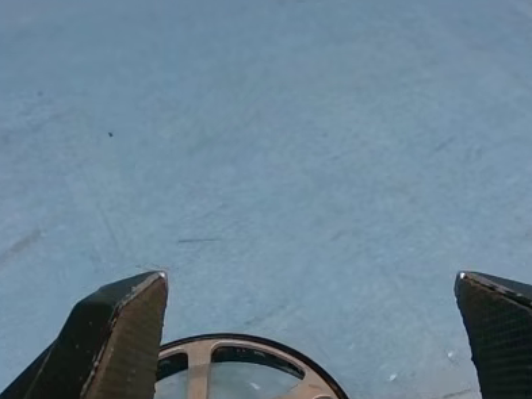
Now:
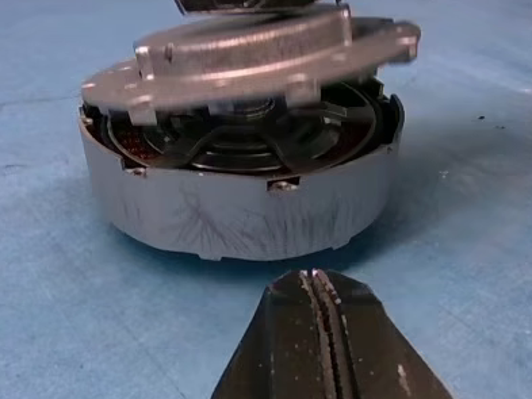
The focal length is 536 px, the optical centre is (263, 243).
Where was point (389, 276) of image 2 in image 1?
out of view
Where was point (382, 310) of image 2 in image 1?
on the gripper
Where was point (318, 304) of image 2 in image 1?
on the gripper
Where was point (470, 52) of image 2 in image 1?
out of view
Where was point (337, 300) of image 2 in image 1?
on the gripper
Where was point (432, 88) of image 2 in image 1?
out of view
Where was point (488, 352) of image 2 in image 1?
out of view
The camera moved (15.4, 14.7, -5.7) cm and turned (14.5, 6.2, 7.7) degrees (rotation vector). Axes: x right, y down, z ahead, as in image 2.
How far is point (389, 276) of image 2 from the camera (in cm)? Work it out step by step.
In image 1: out of view, so can't triangulate
Estimated depth ~ 15.0 cm
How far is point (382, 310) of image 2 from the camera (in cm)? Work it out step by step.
In image 1: it moves with the camera, so can't triangulate
Estimated depth ~ 7.9 cm
